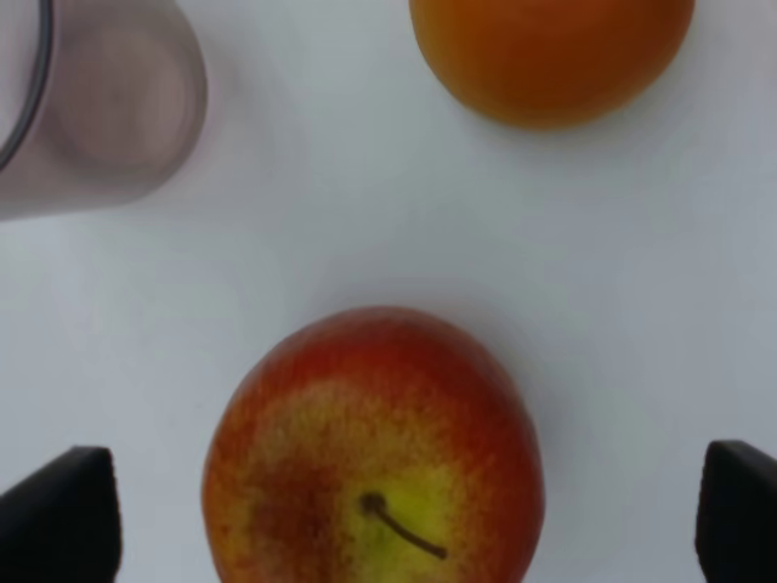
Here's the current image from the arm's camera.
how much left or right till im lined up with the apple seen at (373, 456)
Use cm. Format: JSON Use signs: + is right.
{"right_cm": -0.7}
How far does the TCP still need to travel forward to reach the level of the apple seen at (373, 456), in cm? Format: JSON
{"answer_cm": 2.5}
